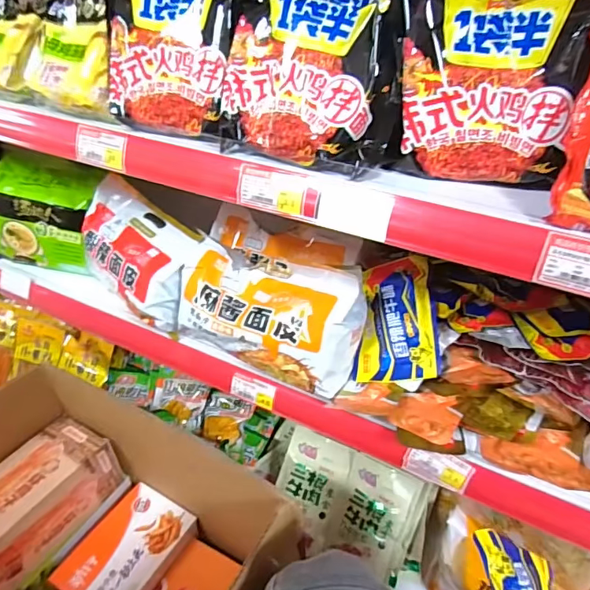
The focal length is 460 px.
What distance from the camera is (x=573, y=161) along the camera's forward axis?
13.61 inches

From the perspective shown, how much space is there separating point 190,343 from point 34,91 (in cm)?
36.3

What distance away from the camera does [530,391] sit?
556 mm

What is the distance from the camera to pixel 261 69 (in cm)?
43.4

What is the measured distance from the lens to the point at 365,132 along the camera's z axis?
1.360ft

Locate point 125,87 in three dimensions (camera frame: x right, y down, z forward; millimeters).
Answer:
(-176, -217, 493)

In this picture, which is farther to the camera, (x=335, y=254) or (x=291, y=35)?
(x=335, y=254)

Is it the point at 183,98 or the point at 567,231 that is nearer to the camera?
the point at 567,231

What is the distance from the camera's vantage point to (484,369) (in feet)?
1.757

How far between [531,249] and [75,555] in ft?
2.469

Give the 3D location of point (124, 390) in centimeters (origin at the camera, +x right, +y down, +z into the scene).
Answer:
(-34.3, 19.2, 94.5)

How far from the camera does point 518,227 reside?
1.176ft

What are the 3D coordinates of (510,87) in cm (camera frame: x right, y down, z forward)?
(17.2, -16.5, 36.4)

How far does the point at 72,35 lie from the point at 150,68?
0.130 meters

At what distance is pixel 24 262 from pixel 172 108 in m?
0.494

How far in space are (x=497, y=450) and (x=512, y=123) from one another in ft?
1.174

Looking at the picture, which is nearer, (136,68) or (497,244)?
(497,244)

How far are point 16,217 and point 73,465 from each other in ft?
1.313

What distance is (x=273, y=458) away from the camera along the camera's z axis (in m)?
0.869

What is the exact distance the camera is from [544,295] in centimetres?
53.5

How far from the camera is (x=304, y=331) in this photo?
1.769 ft

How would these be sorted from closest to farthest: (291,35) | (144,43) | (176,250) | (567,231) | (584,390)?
(567,231)
(291,35)
(144,43)
(584,390)
(176,250)

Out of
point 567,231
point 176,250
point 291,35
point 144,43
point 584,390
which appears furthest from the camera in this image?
point 176,250
